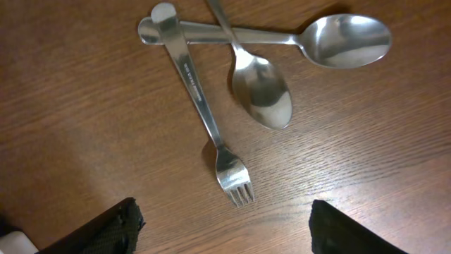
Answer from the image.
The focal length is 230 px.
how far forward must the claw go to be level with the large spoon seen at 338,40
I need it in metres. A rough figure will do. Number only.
0.12
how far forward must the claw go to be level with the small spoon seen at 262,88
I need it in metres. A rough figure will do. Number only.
0.10
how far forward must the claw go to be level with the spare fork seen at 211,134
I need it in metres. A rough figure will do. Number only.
0.11
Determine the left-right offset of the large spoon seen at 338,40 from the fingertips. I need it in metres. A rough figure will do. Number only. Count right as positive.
+0.09
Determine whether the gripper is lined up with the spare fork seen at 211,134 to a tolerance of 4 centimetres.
Yes.
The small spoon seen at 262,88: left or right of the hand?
right
